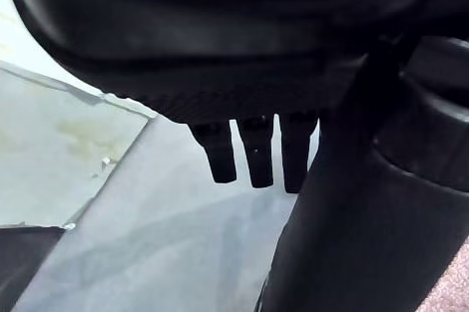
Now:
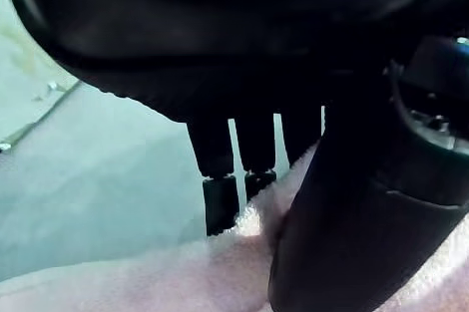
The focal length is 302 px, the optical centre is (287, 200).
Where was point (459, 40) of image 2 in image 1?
on the gripper
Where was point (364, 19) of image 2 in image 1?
on the gripper
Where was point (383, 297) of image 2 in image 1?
on the gripper
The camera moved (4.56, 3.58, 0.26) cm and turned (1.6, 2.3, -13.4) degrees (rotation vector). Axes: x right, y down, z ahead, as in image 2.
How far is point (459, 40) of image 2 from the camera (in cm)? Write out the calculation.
Match in image 1: it moves with the camera, so can't triangulate
Depth by eye ≈ 4.7 cm
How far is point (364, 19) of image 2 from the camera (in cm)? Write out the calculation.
Match in image 1: it moves with the camera, so can't triangulate
Depth by eye ≈ 4.7 cm
